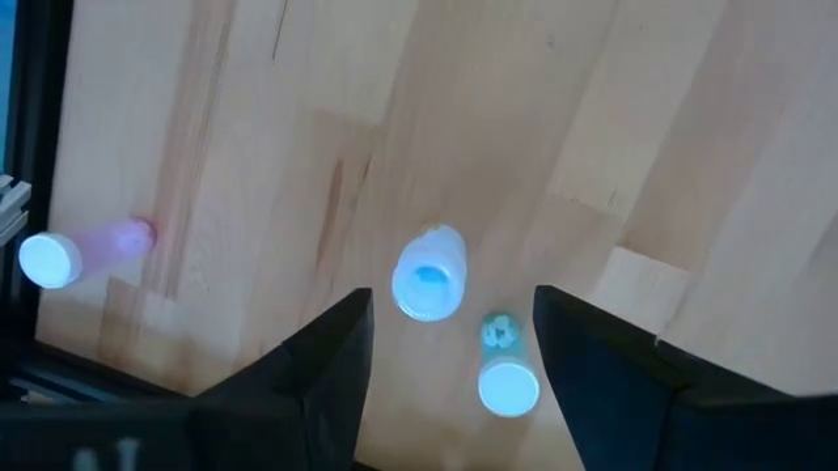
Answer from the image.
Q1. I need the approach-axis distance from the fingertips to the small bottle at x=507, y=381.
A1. Approx. 5.4 centimetres

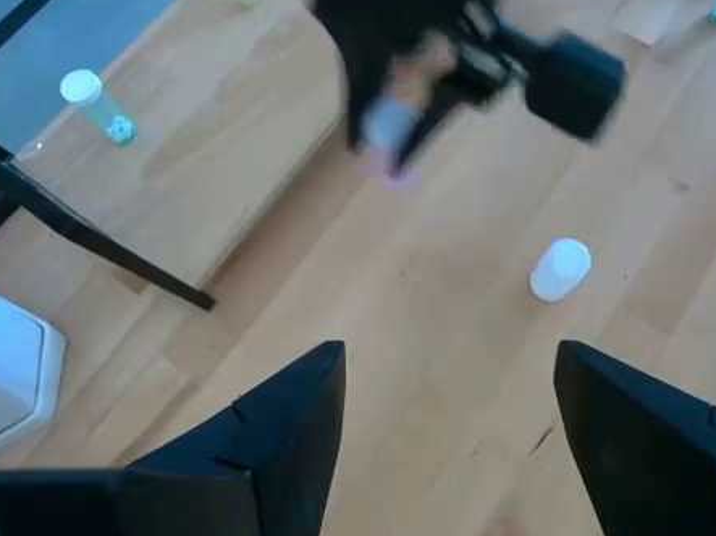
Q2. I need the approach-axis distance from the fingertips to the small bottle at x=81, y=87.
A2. Approx. 29.9 centimetres

